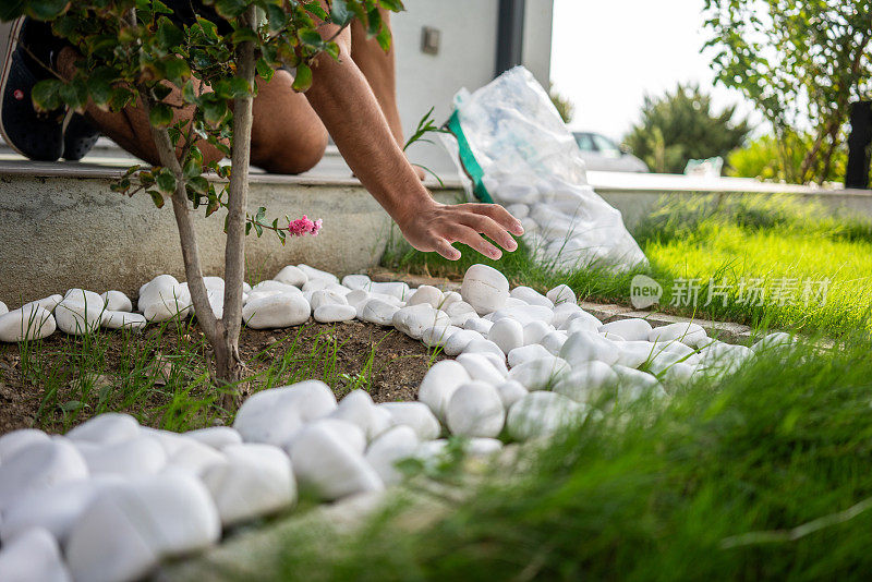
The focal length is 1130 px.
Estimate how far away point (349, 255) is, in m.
2.192
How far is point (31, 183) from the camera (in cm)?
169.2
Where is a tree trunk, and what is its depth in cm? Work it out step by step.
Pixel: (238, 222)
Endpoints: (228, 383), (251, 10)
Size in the image = √((251 − 228)² + (383 − 10)²) = 374 px
True size ≈ 45.5 cm
Distance = focal length × true size / size in the image = 1130 × 45.5 / 374 = 137.5 cm
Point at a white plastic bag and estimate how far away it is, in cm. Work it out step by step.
Pixel: (535, 173)
Endpoints: (465, 91), (618, 269)
Size in the image = √((618 − 465)² + (269 − 91)²) = 235 px
True size ≈ 49.1 cm
Distance = focal length × true size / size in the image = 1130 × 49.1 / 235 = 236.1 cm
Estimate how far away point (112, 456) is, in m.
1.082
